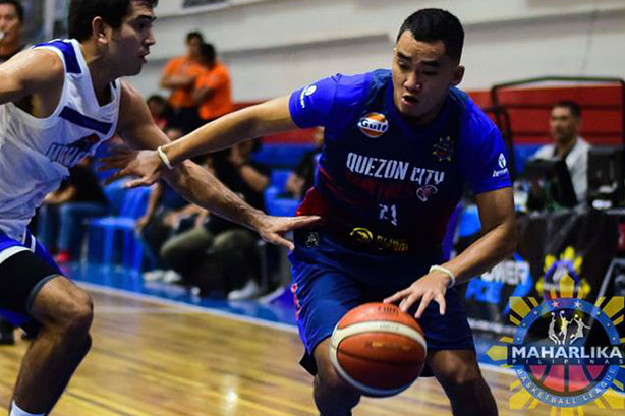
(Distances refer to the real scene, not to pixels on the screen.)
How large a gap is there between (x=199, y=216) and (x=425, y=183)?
832 centimetres

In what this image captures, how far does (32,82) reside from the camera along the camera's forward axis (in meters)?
4.36

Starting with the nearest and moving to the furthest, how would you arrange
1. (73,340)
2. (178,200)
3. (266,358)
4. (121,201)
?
(73,340), (266,358), (178,200), (121,201)

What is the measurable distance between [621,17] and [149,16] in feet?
24.5

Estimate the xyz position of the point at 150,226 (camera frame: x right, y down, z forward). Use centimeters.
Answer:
(-160, 18, 1338)

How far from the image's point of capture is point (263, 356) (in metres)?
8.57

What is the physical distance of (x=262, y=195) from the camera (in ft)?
38.0

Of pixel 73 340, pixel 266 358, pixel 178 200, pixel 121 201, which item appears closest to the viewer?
pixel 73 340

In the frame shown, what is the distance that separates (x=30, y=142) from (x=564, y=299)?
500 centimetres

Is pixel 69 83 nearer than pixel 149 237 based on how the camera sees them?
Yes

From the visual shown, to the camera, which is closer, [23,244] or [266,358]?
[23,244]

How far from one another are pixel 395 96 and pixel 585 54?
7706mm

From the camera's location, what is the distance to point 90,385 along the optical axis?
7178 mm

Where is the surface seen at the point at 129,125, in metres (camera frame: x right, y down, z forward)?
(-0.66, -0.30, 4.88)

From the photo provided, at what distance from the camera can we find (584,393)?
7.50m

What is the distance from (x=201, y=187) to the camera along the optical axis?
475 centimetres

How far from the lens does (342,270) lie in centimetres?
454

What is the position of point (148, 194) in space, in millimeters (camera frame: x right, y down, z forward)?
(-1701, -137, 14083)

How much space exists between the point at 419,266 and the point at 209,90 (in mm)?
8628

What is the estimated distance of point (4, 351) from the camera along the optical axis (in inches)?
327

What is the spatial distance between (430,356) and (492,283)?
5.09 m

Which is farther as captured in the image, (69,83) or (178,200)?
(178,200)

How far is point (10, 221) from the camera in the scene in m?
4.74
